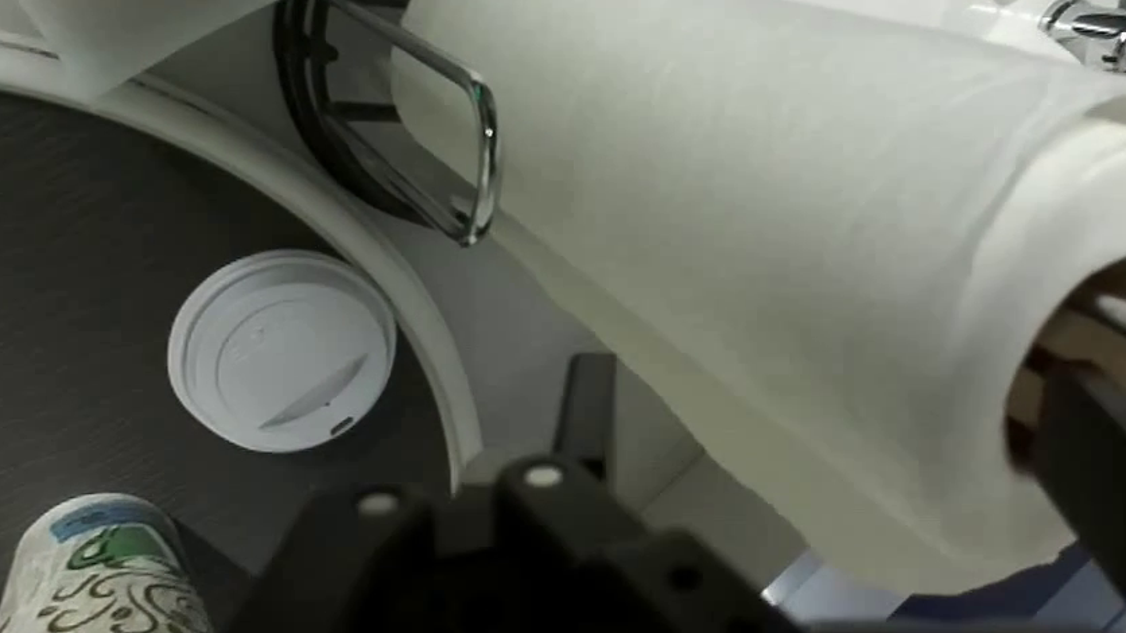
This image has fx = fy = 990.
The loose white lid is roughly 88 mm across.
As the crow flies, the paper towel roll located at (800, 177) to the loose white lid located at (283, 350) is 284 mm.
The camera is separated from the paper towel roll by 195 mm.
